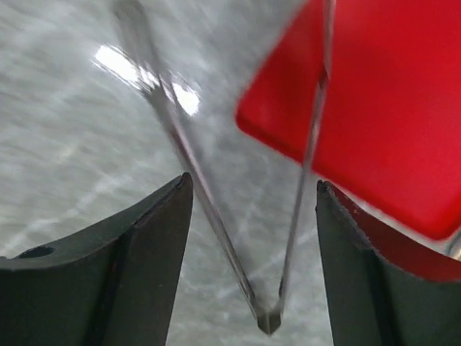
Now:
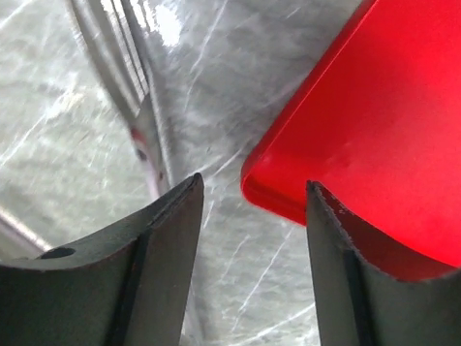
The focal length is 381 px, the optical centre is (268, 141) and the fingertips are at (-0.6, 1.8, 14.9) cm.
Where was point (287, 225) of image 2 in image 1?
[268, 159]
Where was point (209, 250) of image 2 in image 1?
[208, 184]
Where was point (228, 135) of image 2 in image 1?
[226, 78]
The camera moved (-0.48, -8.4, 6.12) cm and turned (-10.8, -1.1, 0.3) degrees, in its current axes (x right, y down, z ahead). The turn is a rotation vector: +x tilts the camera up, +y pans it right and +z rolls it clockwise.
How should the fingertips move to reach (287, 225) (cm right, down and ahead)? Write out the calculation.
Match in image 1: (268, 159)
Lens distortion: small
Corrected for the turn = (268, 159) rotated by (10.8, 1.1, -0.3) degrees = (275, 87)
Shift in y = 87 - 225 = -138 px
Pixels from centre = 87 - 141 = -54 px
Depth = (focal length * move down - pixels from centre * move ahead) / shift = (381 * (-8.4) - (-54) * 6.12) / (-138) = (-3200.4 - (-330.48)) / (-138) = -2869.92 / (-138) = 20.8 cm
Right of the camera = (x - centre x) * depth / focal length = (287 - 268) * 20.8 / 381 = 1.0 cm
Down from the camera = (y - centre y) * depth / focal length = (225 - 141) * 20.8 / 381 = 4.6 cm
From the fingertips = (right, down, depth) - fingertips = (1.0, 4.6, 20.8) - (-0.6, 1.8, 14.9) = (1.6, 2.8, 5.9) cm
Is that point where the fingertips would close? no
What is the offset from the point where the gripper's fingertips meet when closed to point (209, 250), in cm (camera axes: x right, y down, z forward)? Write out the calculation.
Match in image 1: (208, 184)
Lens distortion: small
Corrected for the turn = (208, 184) rotated by (10.8, 1.1, -0.3) degrees = (216, 112)
Shift in y = 112 - 250 = -138 px
Pixels from centre = 112 - 141 = -29 px
Depth = (focal length * move down - pixels from centre * move ahead) / shift = (381 * (-8.4) - (-29) * 6.12) / (-138) = (-3200.4 - (-177.48)) / (-138) = -3022.92 / (-138) = 21.9 cm
Right of the camera = (x - centre x) * depth / focal length = (209 - 268) * 21.9 / 381 = -3.4 cm
Down from the camera = (y - centre y) * depth / focal length = (250 - 141) * 21.9 / 381 = 6.3 cm
From the fingertips = (right, down, depth) - fingertips = (-3.4, 6.3, 21.9) - (-0.6, 1.8, 14.9) = (-2.8, 4.5, 7.0) cm
Is that point where the fingertips would close? no
